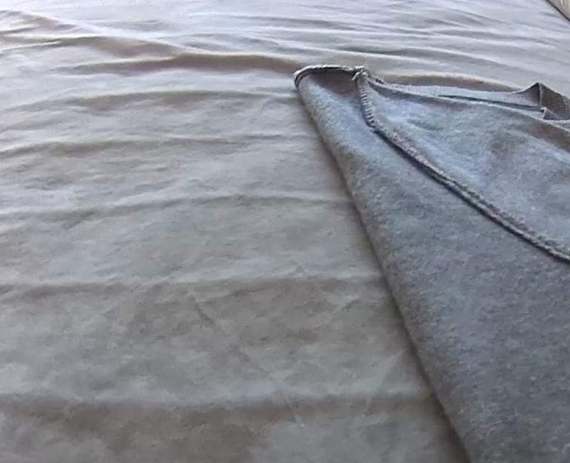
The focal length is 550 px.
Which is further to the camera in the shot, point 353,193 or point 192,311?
point 353,193

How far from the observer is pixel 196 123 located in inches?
13.52

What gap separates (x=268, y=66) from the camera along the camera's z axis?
0.415 metres

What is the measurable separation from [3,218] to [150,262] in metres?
0.093

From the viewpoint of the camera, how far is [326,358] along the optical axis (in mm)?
210

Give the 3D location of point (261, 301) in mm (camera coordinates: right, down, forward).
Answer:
(-10, 29, 230)

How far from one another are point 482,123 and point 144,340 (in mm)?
262

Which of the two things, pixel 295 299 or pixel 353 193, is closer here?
pixel 295 299

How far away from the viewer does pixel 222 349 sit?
21.1cm

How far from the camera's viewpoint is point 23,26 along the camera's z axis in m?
0.487

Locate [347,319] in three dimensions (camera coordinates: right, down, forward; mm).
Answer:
(26, 36, 226)

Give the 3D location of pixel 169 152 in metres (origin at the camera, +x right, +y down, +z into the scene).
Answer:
(-0.068, -0.048, 0.317)

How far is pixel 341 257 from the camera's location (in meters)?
0.253

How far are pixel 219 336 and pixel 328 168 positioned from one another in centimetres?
12.9

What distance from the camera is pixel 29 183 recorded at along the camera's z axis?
289 mm

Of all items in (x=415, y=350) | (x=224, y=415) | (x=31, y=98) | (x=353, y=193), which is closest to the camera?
(x=224, y=415)

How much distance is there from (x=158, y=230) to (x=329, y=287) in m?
0.087

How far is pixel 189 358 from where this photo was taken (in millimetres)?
206

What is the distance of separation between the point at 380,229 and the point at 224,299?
0.080 m

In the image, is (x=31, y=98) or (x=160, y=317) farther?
(x=31, y=98)

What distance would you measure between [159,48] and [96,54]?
54mm

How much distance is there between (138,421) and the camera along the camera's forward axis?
0.182m

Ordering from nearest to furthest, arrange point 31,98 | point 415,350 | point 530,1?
point 415,350 < point 31,98 < point 530,1
